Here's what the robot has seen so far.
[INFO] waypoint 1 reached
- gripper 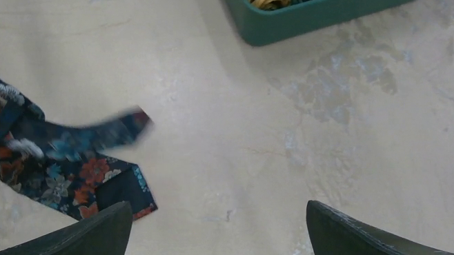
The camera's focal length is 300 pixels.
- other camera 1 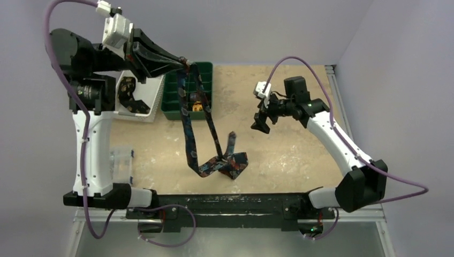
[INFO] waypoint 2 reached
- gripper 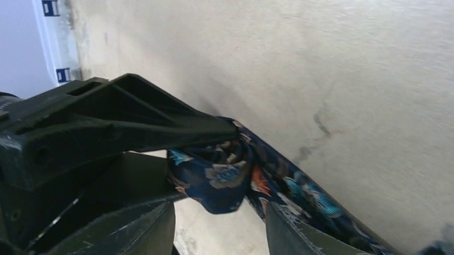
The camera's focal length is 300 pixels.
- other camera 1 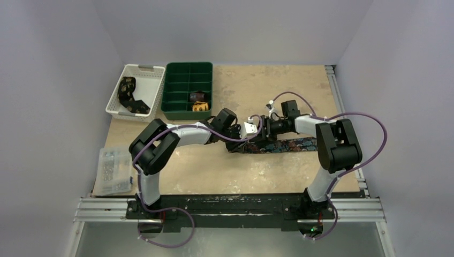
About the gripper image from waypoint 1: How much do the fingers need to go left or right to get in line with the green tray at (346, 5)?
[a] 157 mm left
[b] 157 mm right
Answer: [b] 157 mm right
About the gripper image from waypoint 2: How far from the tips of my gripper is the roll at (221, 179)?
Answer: 25 mm
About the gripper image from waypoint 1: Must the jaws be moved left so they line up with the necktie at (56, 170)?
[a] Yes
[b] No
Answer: [a] Yes
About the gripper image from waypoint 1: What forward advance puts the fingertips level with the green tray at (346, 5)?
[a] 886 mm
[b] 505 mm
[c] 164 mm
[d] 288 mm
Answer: [d] 288 mm
